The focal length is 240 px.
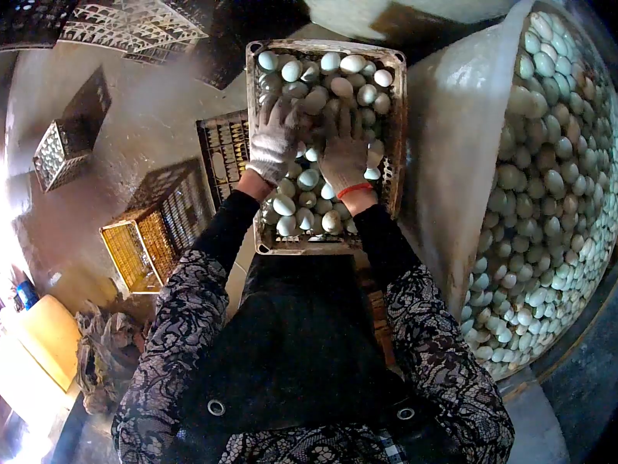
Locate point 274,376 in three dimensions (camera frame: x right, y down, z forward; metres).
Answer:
(-0.068, 0.298, 0.419)

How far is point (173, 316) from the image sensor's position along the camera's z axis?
9.10 inches

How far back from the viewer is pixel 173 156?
103.2cm

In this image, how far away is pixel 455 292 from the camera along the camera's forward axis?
0.290m

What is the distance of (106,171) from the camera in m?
0.990

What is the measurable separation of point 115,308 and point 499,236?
2428 mm

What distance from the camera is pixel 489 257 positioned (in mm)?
340

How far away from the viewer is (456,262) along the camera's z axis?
28.4cm

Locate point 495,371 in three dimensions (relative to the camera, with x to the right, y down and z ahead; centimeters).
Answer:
(54.1, 38.8, 42.4)

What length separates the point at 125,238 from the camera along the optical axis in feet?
3.618

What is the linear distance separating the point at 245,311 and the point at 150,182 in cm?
102.2

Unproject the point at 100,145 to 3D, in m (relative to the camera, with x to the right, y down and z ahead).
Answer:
(-1.221, -0.531, 0.915)

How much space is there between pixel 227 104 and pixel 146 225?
0.738 m

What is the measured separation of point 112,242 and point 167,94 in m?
0.867

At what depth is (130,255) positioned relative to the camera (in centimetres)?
113.3

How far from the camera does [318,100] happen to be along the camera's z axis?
418 millimetres
